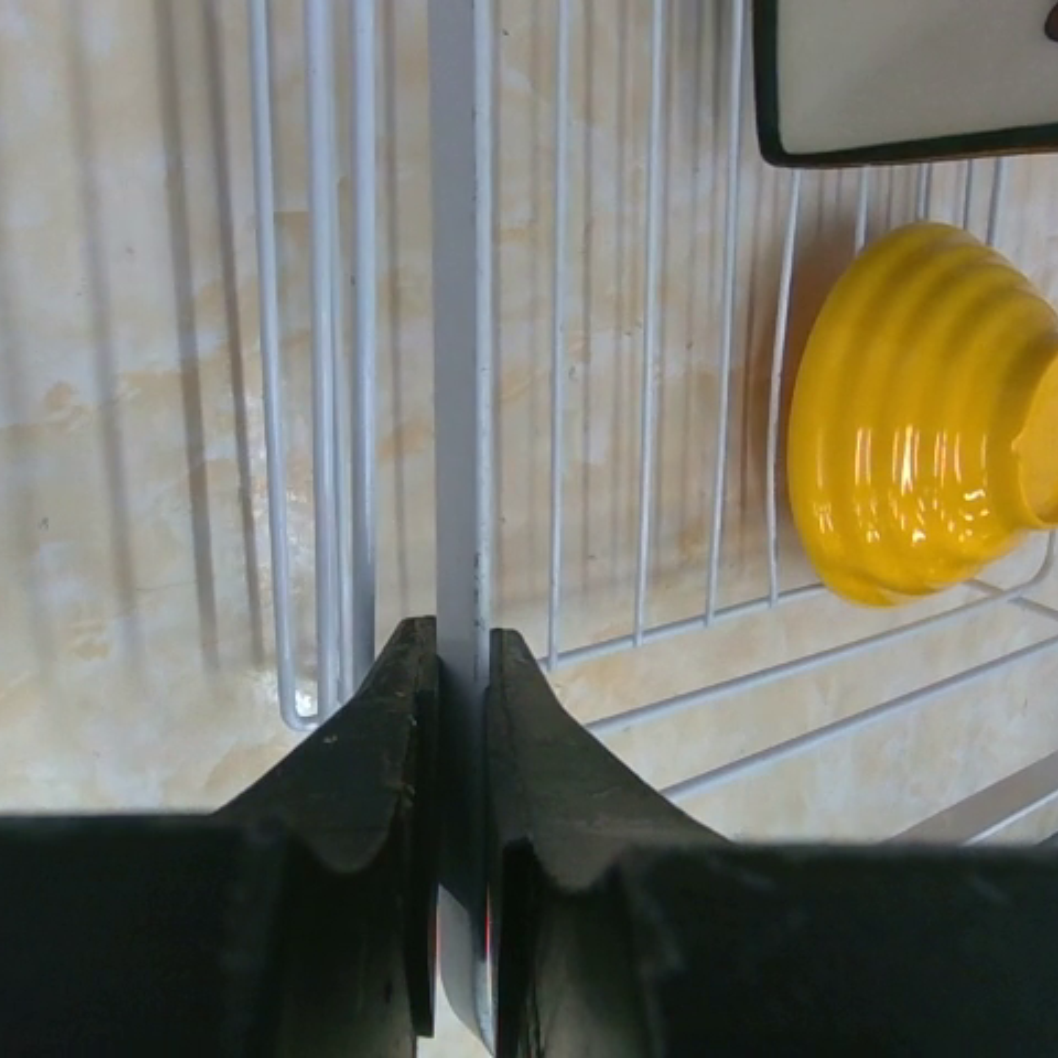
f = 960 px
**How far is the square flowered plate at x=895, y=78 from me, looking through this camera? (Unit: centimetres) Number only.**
23.3

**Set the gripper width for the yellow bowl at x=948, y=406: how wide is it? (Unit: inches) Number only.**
3.8

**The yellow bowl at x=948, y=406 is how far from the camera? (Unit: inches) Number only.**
10.7

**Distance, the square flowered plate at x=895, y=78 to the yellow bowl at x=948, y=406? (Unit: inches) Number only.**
3.6

